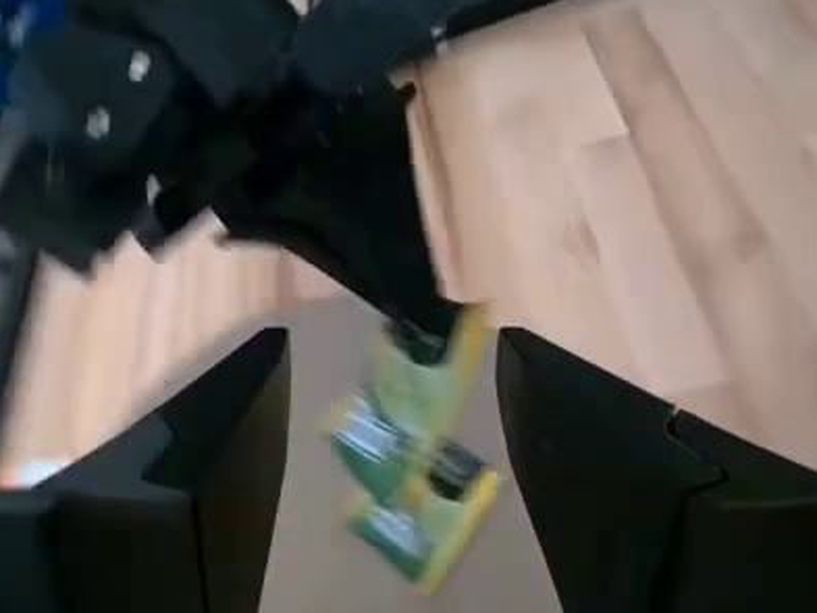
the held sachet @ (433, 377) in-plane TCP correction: 2.0 centimetres to the right, 5.7 centimetres down
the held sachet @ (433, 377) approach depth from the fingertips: 9.0 centimetres
